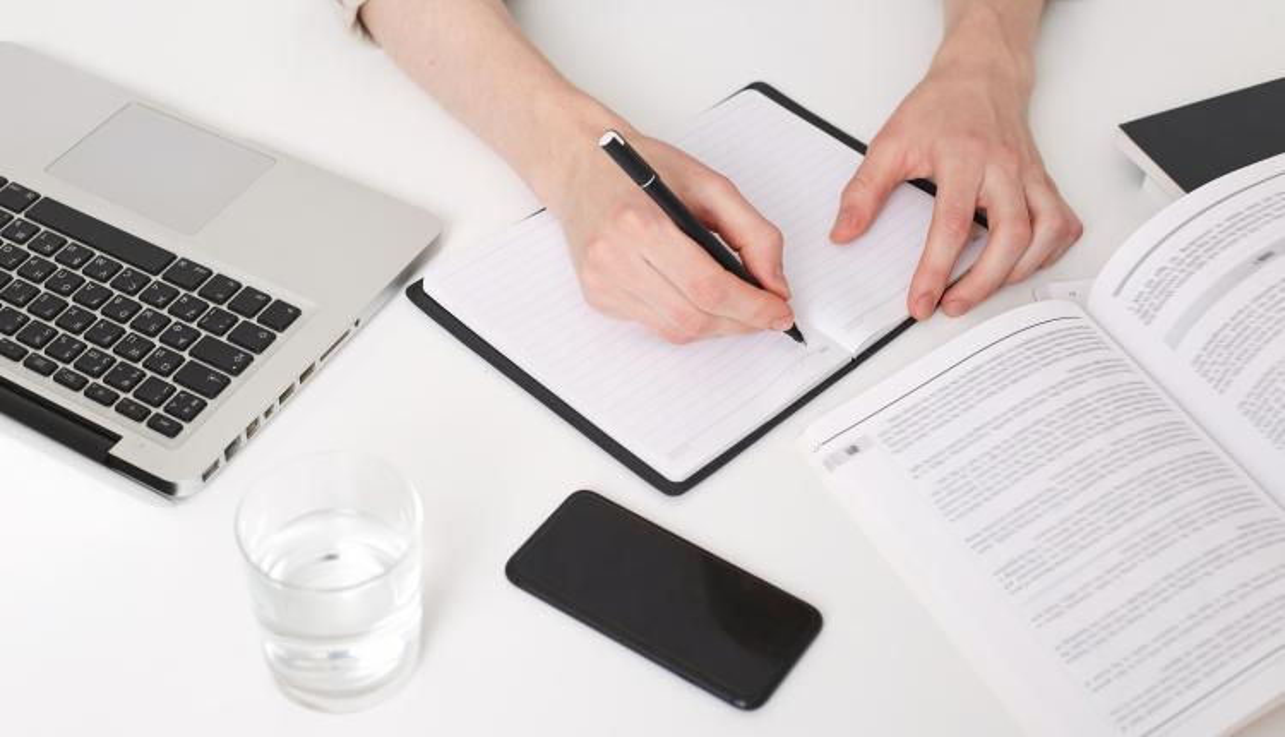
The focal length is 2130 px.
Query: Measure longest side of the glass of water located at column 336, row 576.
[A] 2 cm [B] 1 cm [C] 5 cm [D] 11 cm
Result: [D]
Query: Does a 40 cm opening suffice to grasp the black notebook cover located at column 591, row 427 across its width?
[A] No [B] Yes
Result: [B]
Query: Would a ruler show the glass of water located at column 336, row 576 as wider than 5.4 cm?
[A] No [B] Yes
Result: [B]
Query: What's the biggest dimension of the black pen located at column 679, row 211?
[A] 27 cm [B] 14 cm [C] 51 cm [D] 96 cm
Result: [B]
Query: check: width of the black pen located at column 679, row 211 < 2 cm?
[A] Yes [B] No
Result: [A]
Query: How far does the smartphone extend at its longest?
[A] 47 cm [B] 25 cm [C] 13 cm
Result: [C]
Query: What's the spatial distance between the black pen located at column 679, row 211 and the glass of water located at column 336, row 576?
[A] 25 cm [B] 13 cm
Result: [A]
